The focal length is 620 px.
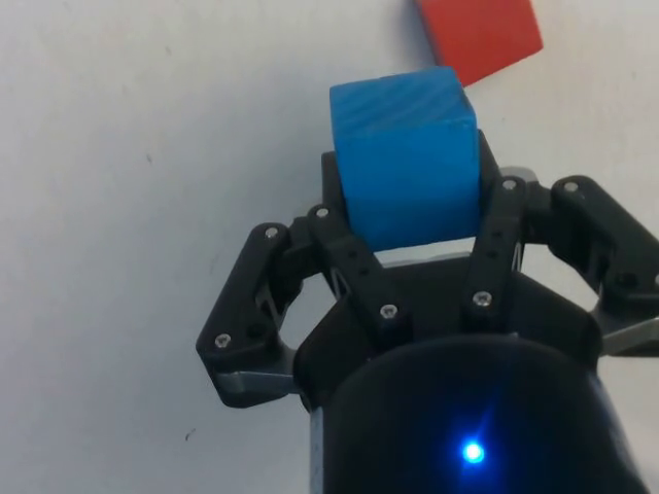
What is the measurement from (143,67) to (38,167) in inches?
3.84

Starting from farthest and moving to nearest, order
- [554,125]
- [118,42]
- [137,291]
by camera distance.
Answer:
[137,291]
[554,125]
[118,42]

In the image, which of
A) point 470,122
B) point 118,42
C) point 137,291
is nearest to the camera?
point 470,122

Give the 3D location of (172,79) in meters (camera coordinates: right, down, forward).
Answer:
(-0.094, -0.105, 0.372)

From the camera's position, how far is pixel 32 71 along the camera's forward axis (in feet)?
1.204

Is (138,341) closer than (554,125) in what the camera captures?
No

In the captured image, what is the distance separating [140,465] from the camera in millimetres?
546

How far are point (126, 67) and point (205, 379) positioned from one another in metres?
0.245

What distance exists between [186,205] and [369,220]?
0.240 metres

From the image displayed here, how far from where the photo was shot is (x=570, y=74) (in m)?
0.378

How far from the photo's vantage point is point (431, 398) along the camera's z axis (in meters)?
0.112

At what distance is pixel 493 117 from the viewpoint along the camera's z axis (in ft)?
1.281

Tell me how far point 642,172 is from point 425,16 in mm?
195

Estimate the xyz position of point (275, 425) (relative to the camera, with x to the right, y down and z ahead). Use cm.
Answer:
(-4.7, 14.0, 52.5)

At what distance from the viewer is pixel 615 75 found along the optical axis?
37.9cm

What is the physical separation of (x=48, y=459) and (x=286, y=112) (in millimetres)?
370

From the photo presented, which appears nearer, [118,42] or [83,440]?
[118,42]

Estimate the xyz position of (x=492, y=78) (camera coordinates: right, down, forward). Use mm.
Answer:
(97, -108, 378)

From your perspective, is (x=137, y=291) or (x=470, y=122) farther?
(x=137, y=291)

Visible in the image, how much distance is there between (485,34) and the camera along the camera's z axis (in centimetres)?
31.7

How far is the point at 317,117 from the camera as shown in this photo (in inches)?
15.23

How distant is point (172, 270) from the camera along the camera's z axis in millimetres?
442

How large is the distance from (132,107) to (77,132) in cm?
3.9
